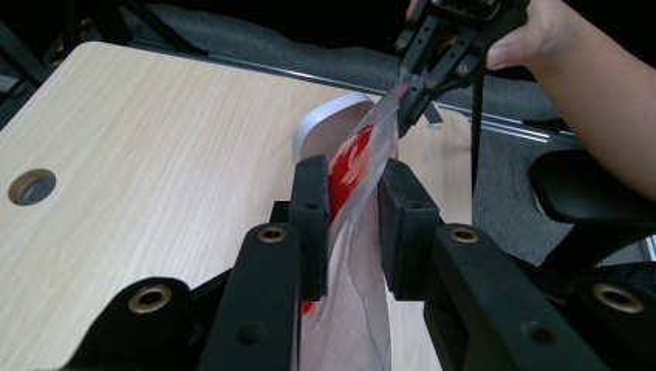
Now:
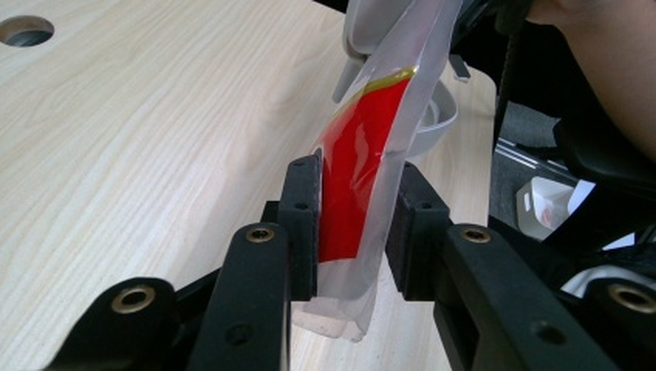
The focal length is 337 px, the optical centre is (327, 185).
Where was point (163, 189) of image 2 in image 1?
hidden
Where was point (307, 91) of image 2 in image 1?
[285, 181]
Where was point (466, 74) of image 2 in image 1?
[438, 120]
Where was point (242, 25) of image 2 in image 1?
[216, 124]
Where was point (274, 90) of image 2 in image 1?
[255, 188]
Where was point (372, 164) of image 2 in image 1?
moved
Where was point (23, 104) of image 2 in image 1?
[44, 262]
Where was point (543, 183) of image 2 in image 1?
hidden
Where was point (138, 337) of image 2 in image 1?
on the gripper
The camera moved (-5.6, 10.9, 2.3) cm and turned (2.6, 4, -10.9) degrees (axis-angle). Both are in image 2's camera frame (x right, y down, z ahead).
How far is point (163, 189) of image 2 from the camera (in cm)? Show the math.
Same point in image 1: hidden, so can't triangulate
Depth: about 28.7 cm
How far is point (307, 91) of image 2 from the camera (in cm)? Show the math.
Same point in image 1: (285, 181)
Lens distortion: small
With the camera's turn undone = (285, 181) rotated by (-2.6, -4, 10.9) degrees = (261, 186)
Parallax in y = 186 - 91 = 95 px
Pixels from centre = 186 - 185 = 1 px
Depth = (focal length * move down - pixels from centre * move ahead) / parallax = (337 * 10.9 - 1 * 2.3) / 95 = (3673.3 - 2.3) / 95 = 3671 / 95 = 38.6 cm
